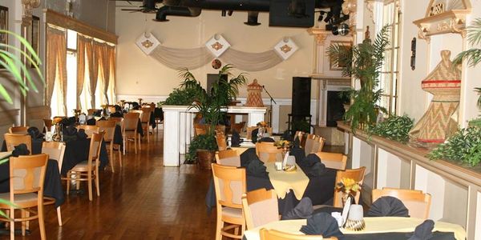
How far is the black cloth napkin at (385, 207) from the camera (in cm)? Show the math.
Edge pixels: (366, 212), (408, 212)
Physical span ≈ 25.3 cm
Span in pixels = 408 − 366 = 42 px
Focal length ≈ 590 px
Distance from the camera = focal length × physical span ÷ span in pixels = 590 × 25.3 ÷ 42 = 355.4 cm
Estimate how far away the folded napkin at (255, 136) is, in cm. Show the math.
Edge pixels: (255, 128), (253, 143)
Physical span ≈ 21.9 cm
Span in pixels = √((255 − 253)² + (143 − 128)²) = 15 px
Distance from the camera = focal length × physical span ÷ span in pixels = 590 × 21.9 ÷ 15 = 861.4 cm
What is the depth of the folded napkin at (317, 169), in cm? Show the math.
Edge pixels: (308, 169), (325, 169)
Physical span ≈ 15.4 cm
Span in pixels = 325 − 308 = 17 px
Distance from the camera = focal length × physical span ÷ span in pixels = 590 × 15.4 ÷ 17 = 534.5 cm
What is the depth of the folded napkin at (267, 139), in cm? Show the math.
Edge pixels: (257, 141), (275, 141)
Physical span ≈ 22.8 cm
Span in pixels = 275 − 257 = 18 px
Distance from the camera = focal length × physical span ÷ span in pixels = 590 × 22.8 ÷ 18 = 747.3 cm
